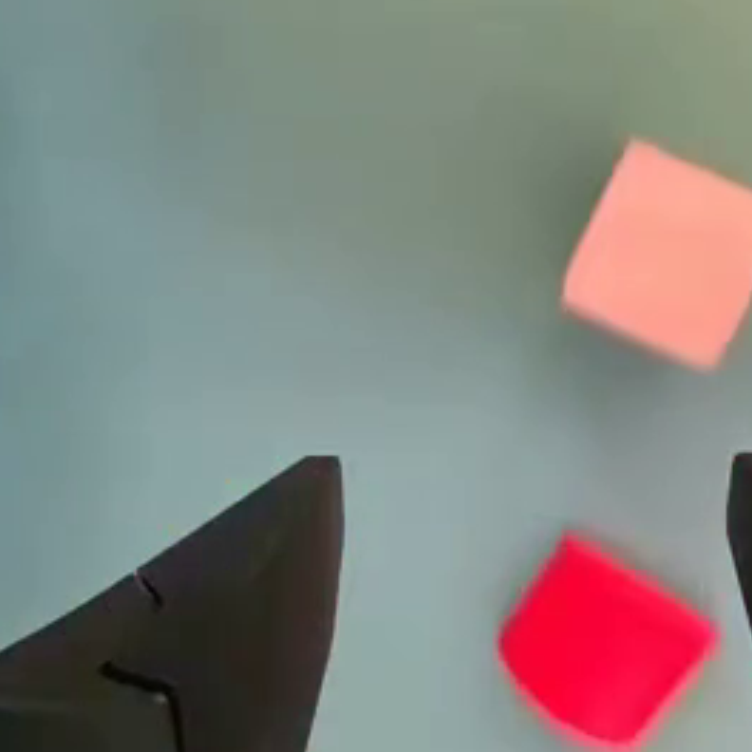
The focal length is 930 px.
true width of the red bar block @ 605,642: 1.5 in
nearest pick (the red bar block @ 605,642, the pale pink cube): the pale pink cube
